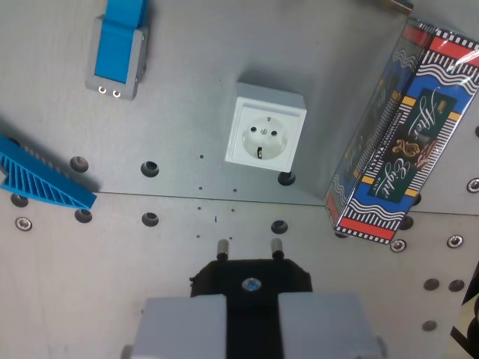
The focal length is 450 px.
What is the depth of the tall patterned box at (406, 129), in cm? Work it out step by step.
True size ≈ 19.0 cm
Edges: (356, 236), (453, 31)
Size in pixels = √((453 − 356)² + (236 − 31)²) = 227 px
Depth = focal length × true size / size in pixels = 450 × 19.0 / 227 = 37.7 cm
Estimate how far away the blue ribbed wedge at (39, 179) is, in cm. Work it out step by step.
True size ≈ 3.6 cm
Edges: (28, 197), (49, 165)
Size in pixels = √((49 − 28)² + (197 − 165)²) = 38 px
Depth = focal length × true size / size in pixels = 450 × 3.6 / 38 = 42.6 cm
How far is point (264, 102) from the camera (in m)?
0.382
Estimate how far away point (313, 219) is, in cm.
48.7
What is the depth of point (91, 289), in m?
0.520
